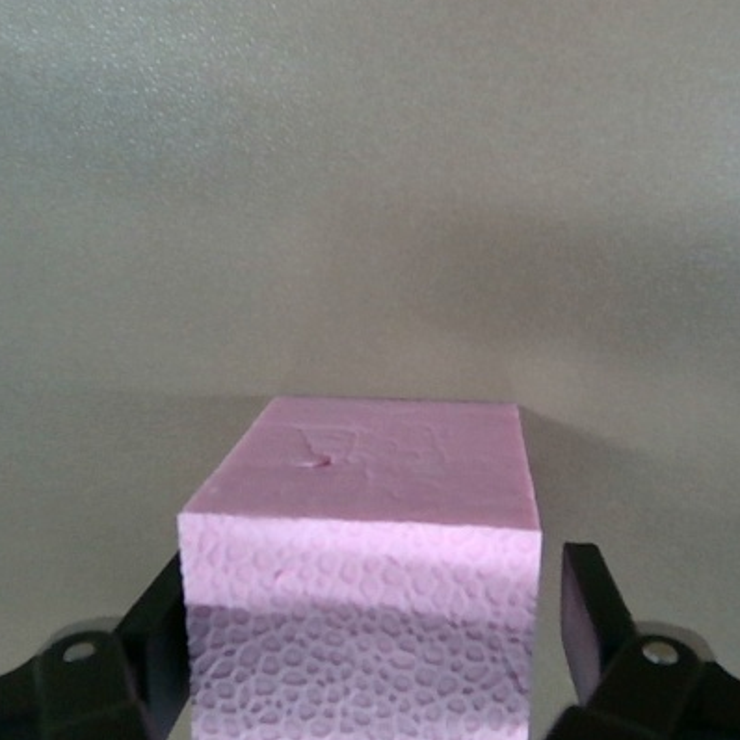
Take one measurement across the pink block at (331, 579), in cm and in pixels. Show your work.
True size ≈ 5.7 cm
Edge pixels: (185, 579), (536, 579)
Size in the image = 536 - 185 = 351 px
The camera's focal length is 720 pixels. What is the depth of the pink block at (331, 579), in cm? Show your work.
Distance = focal length * true size / size in the image = 720 * 5.7 / 351 = 11.7 cm
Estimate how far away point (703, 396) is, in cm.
17.5
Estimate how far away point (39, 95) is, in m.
0.17
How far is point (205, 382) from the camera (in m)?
0.18
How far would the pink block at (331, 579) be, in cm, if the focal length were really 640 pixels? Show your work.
Distance = focal length * true size / size in the image = 640 * 5.7 / 351 = 10.4 cm
